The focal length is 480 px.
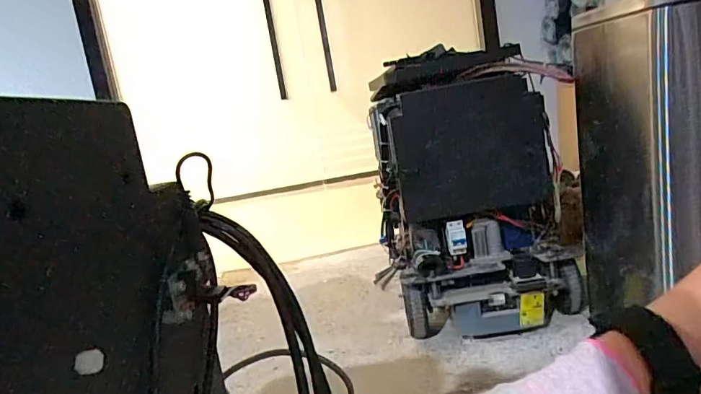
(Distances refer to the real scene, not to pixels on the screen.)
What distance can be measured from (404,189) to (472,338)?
1.285 feet

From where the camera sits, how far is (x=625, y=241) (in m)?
1.117

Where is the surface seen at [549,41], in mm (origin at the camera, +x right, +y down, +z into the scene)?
(803, -628, 1959)

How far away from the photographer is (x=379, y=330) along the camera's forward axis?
1314mm

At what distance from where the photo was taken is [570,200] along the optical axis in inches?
67.52

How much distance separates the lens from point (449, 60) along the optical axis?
1219 millimetres

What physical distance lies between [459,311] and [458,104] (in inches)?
18.89

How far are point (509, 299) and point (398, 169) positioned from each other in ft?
1.312

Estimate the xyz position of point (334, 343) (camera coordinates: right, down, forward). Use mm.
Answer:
(-41, 389, 1285)

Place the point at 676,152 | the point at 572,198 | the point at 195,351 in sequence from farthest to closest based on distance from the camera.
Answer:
the point at 572,198 > the point at 676,152 > the point at 195,351

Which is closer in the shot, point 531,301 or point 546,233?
point 531,301

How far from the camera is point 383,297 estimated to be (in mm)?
1546

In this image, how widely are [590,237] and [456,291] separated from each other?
33.3cm

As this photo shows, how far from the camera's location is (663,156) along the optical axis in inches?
35.82

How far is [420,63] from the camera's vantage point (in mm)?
1235

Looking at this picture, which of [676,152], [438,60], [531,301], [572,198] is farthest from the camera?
[572,198]

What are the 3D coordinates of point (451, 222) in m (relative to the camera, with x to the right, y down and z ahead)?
(0.240, 0.061, 1.154)

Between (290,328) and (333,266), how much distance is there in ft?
5.588

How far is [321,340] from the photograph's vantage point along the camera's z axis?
1.301 metres

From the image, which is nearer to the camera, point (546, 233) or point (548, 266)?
point (548, 266)

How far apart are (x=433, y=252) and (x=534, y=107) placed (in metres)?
0.404

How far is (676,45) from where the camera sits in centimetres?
79.0

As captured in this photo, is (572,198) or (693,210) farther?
(572,198)
